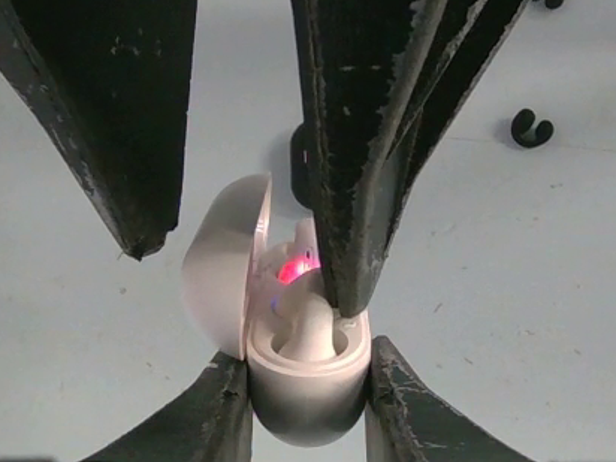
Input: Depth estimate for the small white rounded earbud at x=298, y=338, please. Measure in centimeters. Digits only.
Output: 11.9
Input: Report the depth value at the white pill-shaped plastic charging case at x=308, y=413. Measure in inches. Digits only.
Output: 4.7
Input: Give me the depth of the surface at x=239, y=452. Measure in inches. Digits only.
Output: 3.6
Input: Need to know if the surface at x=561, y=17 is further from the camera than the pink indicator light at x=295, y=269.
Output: yes
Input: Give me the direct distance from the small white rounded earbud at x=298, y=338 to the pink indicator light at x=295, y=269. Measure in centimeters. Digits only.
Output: 1.7
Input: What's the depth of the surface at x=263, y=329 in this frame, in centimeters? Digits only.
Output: 12.4
